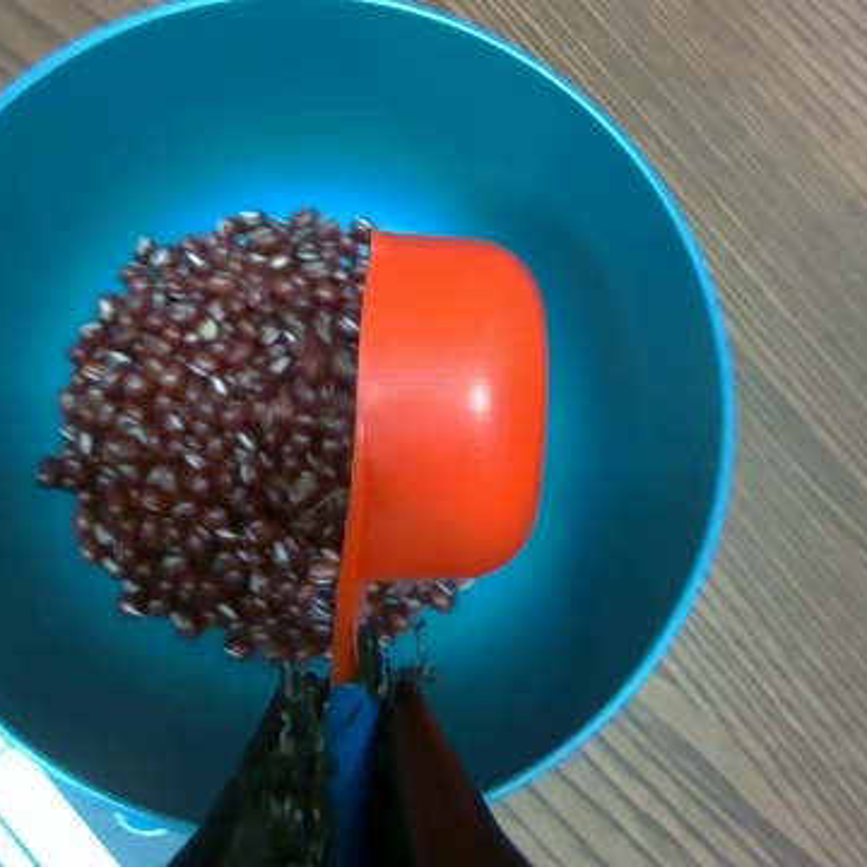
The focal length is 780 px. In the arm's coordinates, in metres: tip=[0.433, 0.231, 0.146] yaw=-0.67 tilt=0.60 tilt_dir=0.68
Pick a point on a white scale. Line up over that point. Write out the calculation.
White scale: at (44, 827)
Going straight down, the gripper lands at: (313, 634)
Error right in the image ≈ -0.070 m
Error up in the image ≈ -0.053 m
Image right, in the arm's axes = (cos(yaw), sin(yaw)) = (cos(-0.67), sin(-0.67)) = (0.784, -0.621)
Image up, in the arm's axes = (-sin(yaw), cos(yaw)) = (0.621, 0.784)
Move = error right * image right + error up * image up = -0.070 * (0.784, -0.621) + (-0.053) * (0.621, 0.784) = (-0.088, 0.002) m
New position = tip + move = (0.433, 0.231) + (-0.088, 0.002) = (0.345, 0.233) m
Length of the move = sqrt((-0.088)^2 + 0.002^2) = 0.088 m
Already lined up (within 0.02 m)? 0.088 >= 0.02, so no
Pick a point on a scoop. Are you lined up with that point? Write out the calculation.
Scoop: at (456, 345)
Going straight down, the gripper lands at: (313, 634)
Error right in the image ≈ 0.014 m
Error up in the image ≈ 0.051 m
Image right, in the arm's axes = (cos(yaw), sin(yaw)) = (cos(-0.67), sin(-0.67)) = (0.784, -0.621)
Image up, in the arm's axes = (-sin(yaw), cos(yaw)) = (0.621, 0.784)
Move = error right * image right + error up * image up = 0.014 * (0.784, -0.621) + 0.051 * (0.621, 0.784) = (0.043, 0.031) m
New position = tip + move = (0.433, 0.231) + (0.043, 0.031) = (0.476, 0.262) m
Length of the move = sqrt(0.043^2 + 0.031^2) = 0.053 m
Lined up (within 0.02 m)? 0.053 >= 0.02, so no
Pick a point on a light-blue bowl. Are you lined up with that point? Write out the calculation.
Light-blue bowl: at (348, 107)
Going straight down, the gripper lands at: (313, 634)
Error right in the image ≈ 0.005 m
Error up in the image ≈ 0.126 m
Image right, in the arm's axes = (cos(yaw), sin(yaw)) = (cos(-0.67), sin(-0.67)) = (0.784, -0.621)
Image up, in the arm's axes = (-sin(yaw), cos(yaw)) = (0.621, 0.784)
Move = error right * image right + error up * image up = 0.005 * (0.784, -0.621) + 0.126 * (0.621, 0.784) = (0.082, 0.096) m
New position = tip + move = (0.433, 0.231) + (0.082, 0.096) = (0.515, 0.327) m
Length of the move = sqrt(0.082^2 + 0.096^2) = 0.126 m
Lined up (within 0.02 m)? 0.126 >= 0.02, so no
